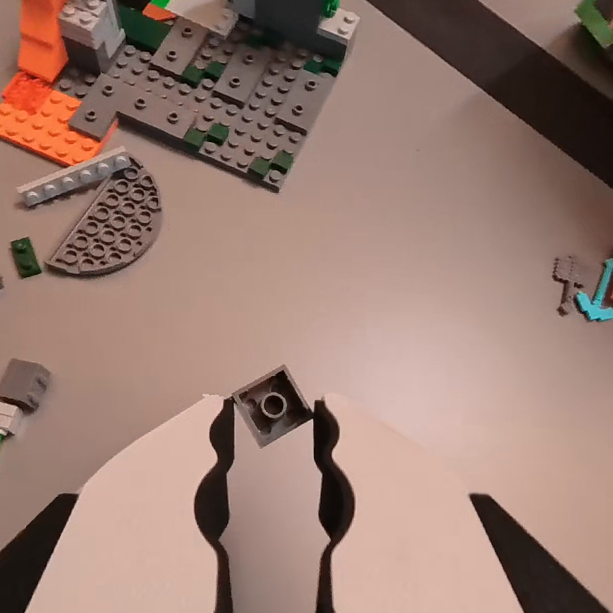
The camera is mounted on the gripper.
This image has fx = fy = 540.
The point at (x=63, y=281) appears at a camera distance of 22.8 cm.
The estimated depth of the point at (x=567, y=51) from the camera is 33.9 cm.
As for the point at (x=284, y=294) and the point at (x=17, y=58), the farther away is the point at (x=17, y=58).
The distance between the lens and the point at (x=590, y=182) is 29.9 cm.
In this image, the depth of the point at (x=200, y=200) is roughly 25.8 cm.
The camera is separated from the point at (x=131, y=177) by 25.3 cm.
